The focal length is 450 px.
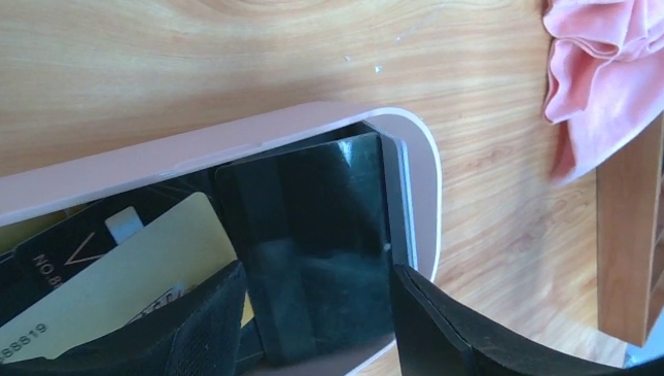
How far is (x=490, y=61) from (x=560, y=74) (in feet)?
0.294

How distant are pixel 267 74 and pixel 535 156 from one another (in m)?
0.244

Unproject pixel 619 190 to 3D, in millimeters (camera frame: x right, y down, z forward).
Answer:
(271, 2, 426)

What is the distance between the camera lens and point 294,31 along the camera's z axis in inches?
6.80

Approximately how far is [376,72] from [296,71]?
46 mm

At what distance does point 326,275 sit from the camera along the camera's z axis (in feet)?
0.517

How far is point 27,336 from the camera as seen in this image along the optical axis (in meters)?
0.103

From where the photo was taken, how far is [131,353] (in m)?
0.067

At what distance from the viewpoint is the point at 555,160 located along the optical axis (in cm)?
36.1

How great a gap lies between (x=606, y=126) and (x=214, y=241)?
1.069ft

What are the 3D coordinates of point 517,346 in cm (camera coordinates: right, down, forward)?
(3.1, 2.7, 7.5)

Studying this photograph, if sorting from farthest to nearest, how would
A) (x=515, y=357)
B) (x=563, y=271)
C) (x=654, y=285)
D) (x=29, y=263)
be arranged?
(x=654, y=285) > (x=563, y=271) > (x=29, y=263) > (x=515, y=357)

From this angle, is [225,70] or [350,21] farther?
[350,21]

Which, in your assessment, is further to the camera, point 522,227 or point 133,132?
point 522,227

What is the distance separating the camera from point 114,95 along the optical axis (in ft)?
0.440

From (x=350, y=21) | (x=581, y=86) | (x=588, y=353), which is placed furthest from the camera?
(x=588, y=353)

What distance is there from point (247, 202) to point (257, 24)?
6.8cm

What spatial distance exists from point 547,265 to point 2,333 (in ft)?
1.340

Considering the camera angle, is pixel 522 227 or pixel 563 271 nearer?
pixel 522 227

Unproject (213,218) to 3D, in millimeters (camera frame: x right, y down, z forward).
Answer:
(-35, 9, 132)

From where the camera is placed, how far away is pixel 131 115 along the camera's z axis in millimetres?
138

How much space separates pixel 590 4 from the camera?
298 millimetres

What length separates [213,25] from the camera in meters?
0.151
